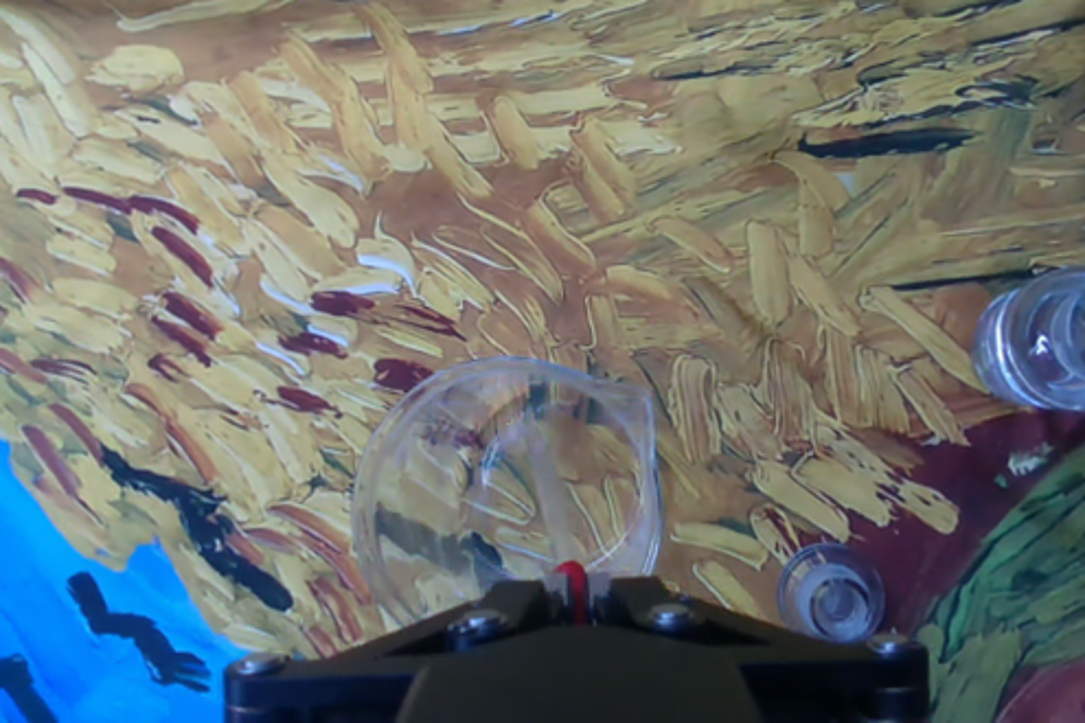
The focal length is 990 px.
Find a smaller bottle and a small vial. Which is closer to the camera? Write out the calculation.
Smaller bottle: at (1081, 336), depth: about 29.9 cm
Small vial: at (829, 588), depth: about 36.2 cm
Compare the depths: 29.9 < 36.2
Closer to the camera: smaller bottle
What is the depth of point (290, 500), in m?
0.39
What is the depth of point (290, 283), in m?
0.39
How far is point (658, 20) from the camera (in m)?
0.39
